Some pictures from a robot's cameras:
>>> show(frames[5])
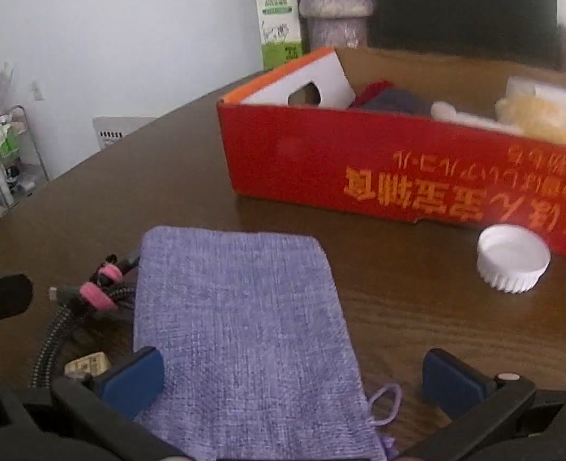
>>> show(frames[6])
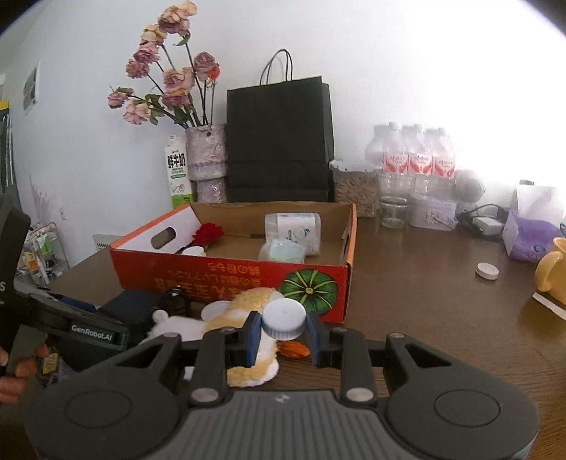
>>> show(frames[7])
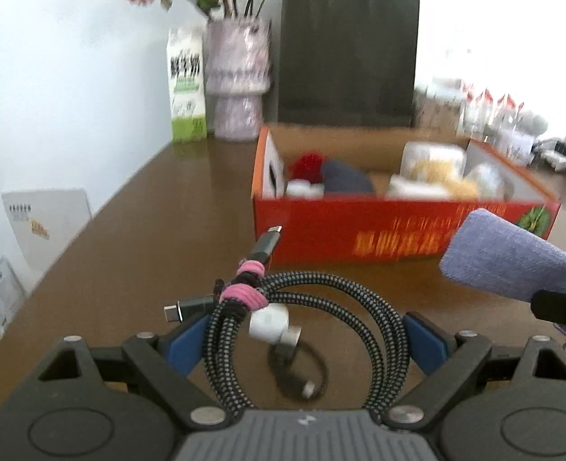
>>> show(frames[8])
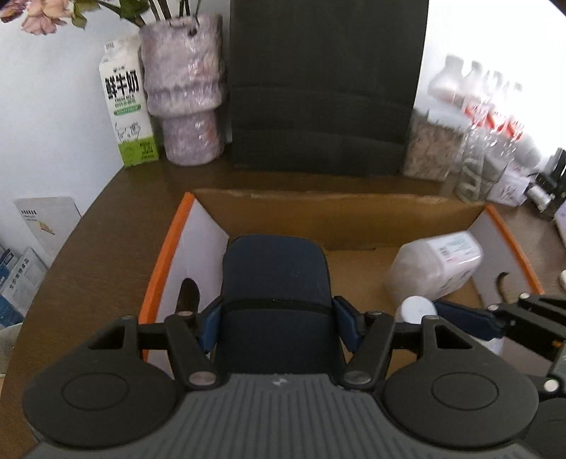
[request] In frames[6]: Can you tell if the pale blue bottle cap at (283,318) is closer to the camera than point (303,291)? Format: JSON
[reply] {"estimate": true}
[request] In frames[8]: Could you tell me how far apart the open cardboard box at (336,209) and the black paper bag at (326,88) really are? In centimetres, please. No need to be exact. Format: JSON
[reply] {"estimate_cm": 18}
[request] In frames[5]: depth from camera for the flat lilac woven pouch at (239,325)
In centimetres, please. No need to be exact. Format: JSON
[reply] {"estimate_cm": 17}
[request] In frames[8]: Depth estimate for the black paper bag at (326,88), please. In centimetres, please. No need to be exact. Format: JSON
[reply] {"estimate_cm": 31}
